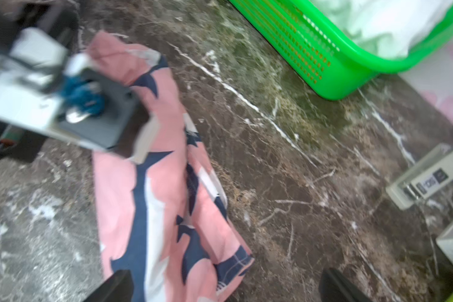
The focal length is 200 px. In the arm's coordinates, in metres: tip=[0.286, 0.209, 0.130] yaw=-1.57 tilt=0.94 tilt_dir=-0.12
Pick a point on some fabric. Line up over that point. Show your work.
Fabric: at (168, 235)
Going straight down, the gripper lands at: (209, 278)
Error right in the picture ≈ -0.034 m
Error up in the picture ≈ 0.027 m
Picture right, in the arm's axes = (cos(yaw), sin(yaw)) = (cos(-1.57), sin(-1.57)) = (0.001, -1.000)
Picture up, in the arm's axes = (-sin(yaw), cos(yaw)) = (1.000, 0.001)
Move = error right × picture right + error up × picture up = -0.034 × (0.001, -1.000) + 0.027 × (1.000, 0.001) = (0.027, 0.034) m
Goal = tip + move = (0.286, 0.209) + (0.027, 0.034) = (0.313, 0.243) m
Length of the move = √(0.027² + 0.034²) = 0.043 m
Already lined up (within 0.02 m)? 0.043 ≥ 0.02, so no
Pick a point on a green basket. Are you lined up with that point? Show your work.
Green basket: at (332, 64)
Going straight down, the gripper lands at: (209, 278)
Error right in the picture ≈ 0.145 m
Error up in the picture ≈ 0.228 m
Picture right, in the arm's axes = (cos(yaw), sin(yaw)) = (cos(-1.57), sin(-1.57)) = (0.001, -1.000)
Picture up, in the arm's axes = (-sin(yaw), cos(yaw)) = (1.000, 0.001)
Move = error right × picture right + error up × picture up = 0.145 × (0.001, -1.000) + 0.228 × (1.000, 0.001) = (0.228, -0.145) m
Goal = tip + move = (0.286, 0.209) + (0.228, -0.145) = (0.514, 0.064) m
Length of the move = √(0.228² + (-0.145)²) = 0.270 m
Lined up (within 0.02 m)? 0.270 ≥ 0.02, so no
